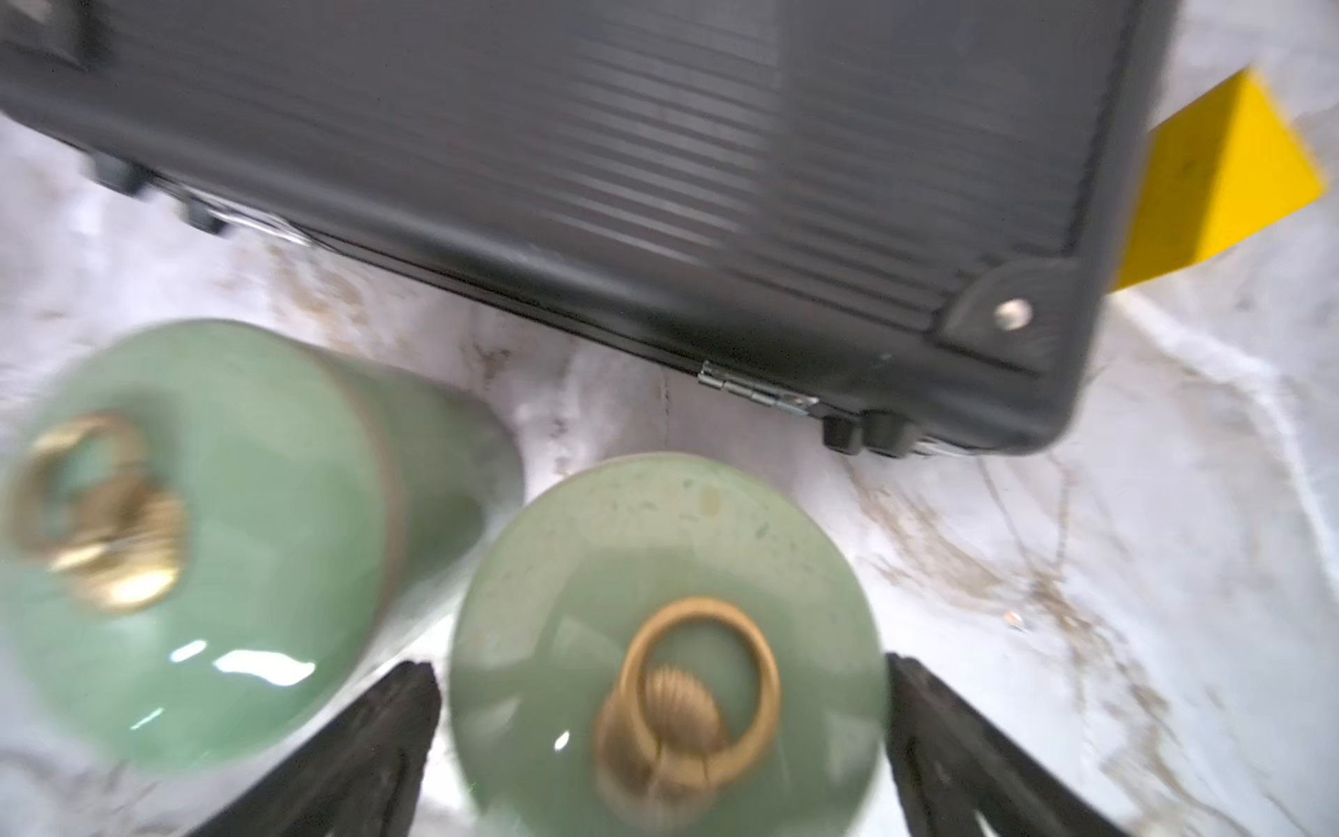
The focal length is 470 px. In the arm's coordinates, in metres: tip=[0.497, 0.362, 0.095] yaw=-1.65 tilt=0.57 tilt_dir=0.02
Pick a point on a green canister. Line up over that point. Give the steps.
Green canister: at (667, 690)
Spot straight below the gripper: (662, 684)
Gap right in the image ≈ 0.002 m
Gap up in the image ≈ 0.009 m
Image right, in the arm's axes = (cos(yaw), sin(yaw)) = (cos(-1.65), sin(-1.65)) = (-0.079, -0.997)
Image up, in the arm's axes = (-sin(yaw), cos(yaw)) = (0.997, -0.079)
Move = gap right × image right + gap up × image up = 0.002 × (-0.079, -0.997) + 0.009 × (0.997, -0.079) = (0.009, -0.003) m
New position = tip + move = (0.497, 0.362) + (0.009, -0.003) = (0.506, 0.359) m
Length of the move = √(0.009² + (-0.003)²) = 0.009 m
Lined up before the move (within 0.02 m)? 0.009 < 0.02, so yes
